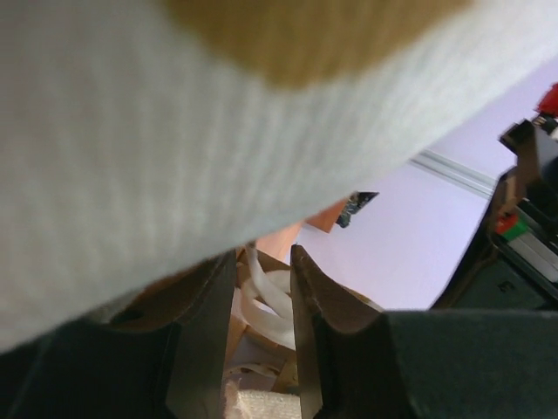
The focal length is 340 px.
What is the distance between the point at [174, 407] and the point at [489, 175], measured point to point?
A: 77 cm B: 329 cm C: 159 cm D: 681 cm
A

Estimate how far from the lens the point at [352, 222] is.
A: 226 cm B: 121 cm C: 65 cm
C

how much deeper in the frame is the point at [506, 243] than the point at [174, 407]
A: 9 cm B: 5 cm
B

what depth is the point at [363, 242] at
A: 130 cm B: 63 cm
B

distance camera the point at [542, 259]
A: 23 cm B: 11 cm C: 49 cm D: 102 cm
B

